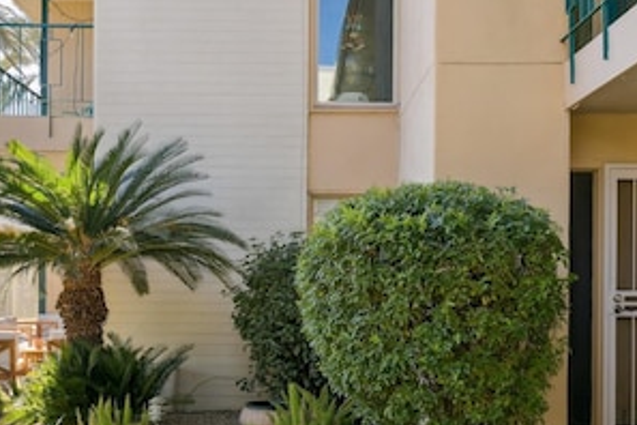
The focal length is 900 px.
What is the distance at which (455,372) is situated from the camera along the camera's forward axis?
5.82 metres

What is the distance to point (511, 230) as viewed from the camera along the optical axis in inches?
238

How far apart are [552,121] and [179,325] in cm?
481

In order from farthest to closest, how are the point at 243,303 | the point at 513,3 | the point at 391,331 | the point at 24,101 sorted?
1. the point at 24,101
2. the point at 243,303
3. the point at 513,3
4. the point at 391,331

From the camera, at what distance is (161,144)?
10071 mm

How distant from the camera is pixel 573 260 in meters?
7.95

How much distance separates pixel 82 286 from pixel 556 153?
4692mm

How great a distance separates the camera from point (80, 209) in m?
8.57

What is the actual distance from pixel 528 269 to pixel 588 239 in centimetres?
219

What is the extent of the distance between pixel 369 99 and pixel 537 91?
3029mm

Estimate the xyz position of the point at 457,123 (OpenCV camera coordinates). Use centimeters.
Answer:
(115, -72, 745)

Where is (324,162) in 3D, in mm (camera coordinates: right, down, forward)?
(72, -561, 10175)

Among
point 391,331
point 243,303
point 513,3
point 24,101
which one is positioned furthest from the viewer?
point 24,101

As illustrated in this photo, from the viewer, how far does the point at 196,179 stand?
9484 millimetres

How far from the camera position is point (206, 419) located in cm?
931

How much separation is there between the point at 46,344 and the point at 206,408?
3.03 m

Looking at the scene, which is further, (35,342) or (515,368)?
(35,342)

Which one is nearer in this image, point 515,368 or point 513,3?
point 515,368

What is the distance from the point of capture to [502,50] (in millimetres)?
7511

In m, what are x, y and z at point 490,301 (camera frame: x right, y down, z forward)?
(1.13, 0.59, 5.92)

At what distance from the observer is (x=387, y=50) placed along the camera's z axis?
1023cm

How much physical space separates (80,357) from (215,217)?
2263 mm

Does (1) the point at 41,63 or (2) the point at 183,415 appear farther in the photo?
(1) the point at 41,63
